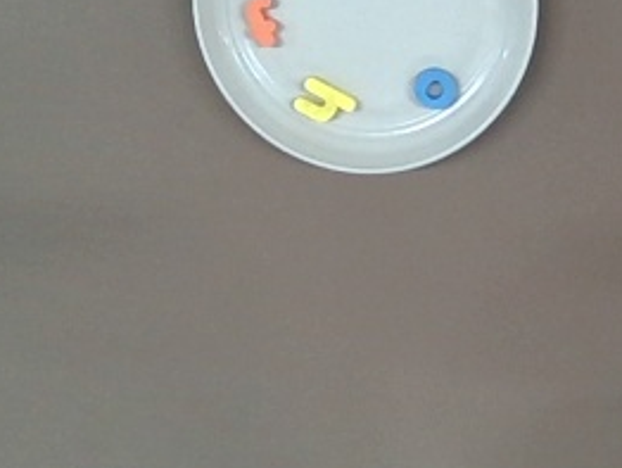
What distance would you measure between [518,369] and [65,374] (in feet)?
1.035

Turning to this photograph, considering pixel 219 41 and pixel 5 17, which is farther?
pixel 5 17

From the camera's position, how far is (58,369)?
2.244 ft

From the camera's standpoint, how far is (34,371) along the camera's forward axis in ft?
2.258

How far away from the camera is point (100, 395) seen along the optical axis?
27.00 inches

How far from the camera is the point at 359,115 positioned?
56.8 cm

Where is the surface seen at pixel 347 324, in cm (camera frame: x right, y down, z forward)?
(2.6, 6.0, 63.0)

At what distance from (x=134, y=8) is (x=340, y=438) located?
32.2 cm

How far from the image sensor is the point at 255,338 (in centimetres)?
64.7

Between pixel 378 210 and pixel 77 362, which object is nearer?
pixel 378 210

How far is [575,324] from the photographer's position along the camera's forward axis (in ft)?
1.967

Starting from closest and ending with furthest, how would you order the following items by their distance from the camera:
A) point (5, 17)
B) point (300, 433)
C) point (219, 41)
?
point (219, 41) < point (5, 17) < point (300, 433)

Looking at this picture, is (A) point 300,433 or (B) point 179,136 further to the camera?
(A) point 300,433

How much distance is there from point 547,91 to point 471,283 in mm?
138

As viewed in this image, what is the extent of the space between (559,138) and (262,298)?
225 mm

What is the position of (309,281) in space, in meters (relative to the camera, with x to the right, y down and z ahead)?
(0.001, 0.031, 0.623)

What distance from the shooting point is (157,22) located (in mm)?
575

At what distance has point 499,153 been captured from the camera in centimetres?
56.5

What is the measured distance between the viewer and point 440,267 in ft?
1.975

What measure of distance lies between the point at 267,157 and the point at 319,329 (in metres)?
0.124

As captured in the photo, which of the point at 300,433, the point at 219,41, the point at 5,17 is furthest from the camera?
the point at 300,433

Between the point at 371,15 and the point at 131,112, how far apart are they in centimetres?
16.6

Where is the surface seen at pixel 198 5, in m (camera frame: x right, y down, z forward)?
(-0.064, -0.132, 0.539)
